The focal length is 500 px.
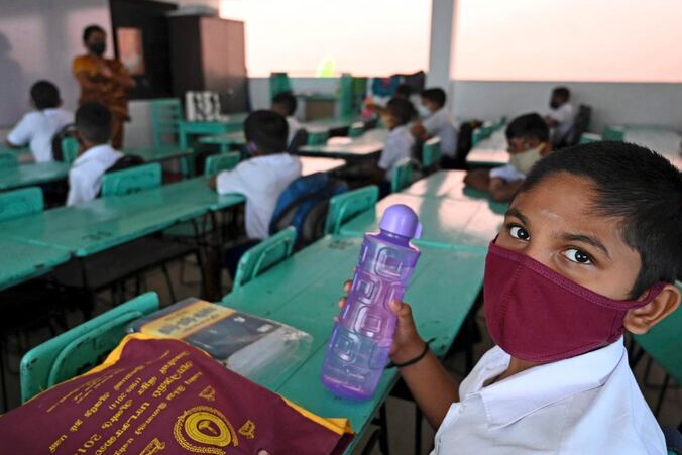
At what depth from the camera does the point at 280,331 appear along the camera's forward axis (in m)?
1.11

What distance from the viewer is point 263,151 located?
105 inches

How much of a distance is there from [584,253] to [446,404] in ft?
1.52

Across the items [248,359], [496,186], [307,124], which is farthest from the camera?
[307,124]

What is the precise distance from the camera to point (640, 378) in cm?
237

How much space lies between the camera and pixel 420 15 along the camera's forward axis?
25.5ft

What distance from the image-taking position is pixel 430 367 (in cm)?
101

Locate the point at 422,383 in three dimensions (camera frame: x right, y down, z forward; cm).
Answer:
(16, 31, 101)

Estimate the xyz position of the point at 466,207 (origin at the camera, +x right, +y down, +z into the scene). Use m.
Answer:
(0.60, -0.10, 2.44)

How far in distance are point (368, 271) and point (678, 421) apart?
174cm

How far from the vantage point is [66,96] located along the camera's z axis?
5477 mm

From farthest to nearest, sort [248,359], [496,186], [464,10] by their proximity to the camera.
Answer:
[464,10] → [496,186] → [248,359]

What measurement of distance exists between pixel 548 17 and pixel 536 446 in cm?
781

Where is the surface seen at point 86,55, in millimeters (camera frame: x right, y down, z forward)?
(-2518, -1693, 4942)

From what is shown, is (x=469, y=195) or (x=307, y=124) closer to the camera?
(x=469, y=195)

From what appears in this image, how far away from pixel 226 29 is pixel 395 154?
14.4 feet

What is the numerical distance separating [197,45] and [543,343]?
7079 mm

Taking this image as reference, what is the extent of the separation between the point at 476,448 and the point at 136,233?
65.5 inches

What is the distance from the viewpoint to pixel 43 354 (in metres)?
0.89

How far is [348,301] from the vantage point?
42.3 inches

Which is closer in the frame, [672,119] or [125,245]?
[125,245]

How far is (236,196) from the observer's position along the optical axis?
8.73 ft

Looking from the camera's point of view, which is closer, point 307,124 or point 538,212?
point 538,212
